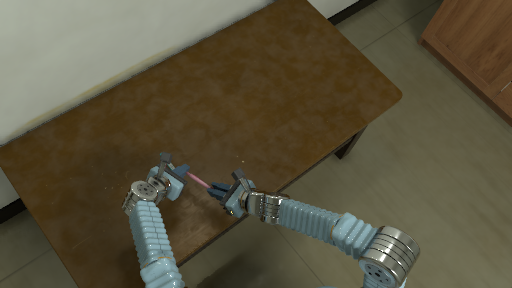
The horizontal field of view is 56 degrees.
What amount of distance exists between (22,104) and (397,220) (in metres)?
1.457

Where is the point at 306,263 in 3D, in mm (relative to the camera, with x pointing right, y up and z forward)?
(194, -460, 1858)

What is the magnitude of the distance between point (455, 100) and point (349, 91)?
0.892m

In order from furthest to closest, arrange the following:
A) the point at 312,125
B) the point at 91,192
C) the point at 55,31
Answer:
the point at 312,125 > the point at 91,192 > the point at 55,31

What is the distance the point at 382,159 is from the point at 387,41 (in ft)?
2.236

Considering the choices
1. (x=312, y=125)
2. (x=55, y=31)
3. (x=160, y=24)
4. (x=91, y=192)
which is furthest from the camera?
(x=312, y=125)

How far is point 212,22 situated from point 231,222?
72.1 centimetres

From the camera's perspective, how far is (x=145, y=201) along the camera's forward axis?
3.762 ft

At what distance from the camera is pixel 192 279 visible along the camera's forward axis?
5.817 feet

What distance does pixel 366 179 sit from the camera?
6.767ft

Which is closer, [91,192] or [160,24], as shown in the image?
[91,192]

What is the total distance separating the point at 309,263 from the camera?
73.20 inches

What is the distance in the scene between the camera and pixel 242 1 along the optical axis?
5.664ft

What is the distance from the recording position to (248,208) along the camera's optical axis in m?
1.223

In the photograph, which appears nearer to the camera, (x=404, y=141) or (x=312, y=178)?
(x=312, y=178)

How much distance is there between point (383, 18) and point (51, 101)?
174.8 cm

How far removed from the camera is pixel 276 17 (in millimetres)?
1815

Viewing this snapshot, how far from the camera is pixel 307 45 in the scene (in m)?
1.772

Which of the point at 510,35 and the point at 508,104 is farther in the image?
the point at 508,104

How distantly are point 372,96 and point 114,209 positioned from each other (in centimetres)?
94.5

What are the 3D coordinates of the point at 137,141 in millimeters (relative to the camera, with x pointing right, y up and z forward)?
(-368, 8, 1501)

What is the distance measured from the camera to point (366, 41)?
95.59 inches

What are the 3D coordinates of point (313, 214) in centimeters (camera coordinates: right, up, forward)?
(12.8, -15.7, 107.7)
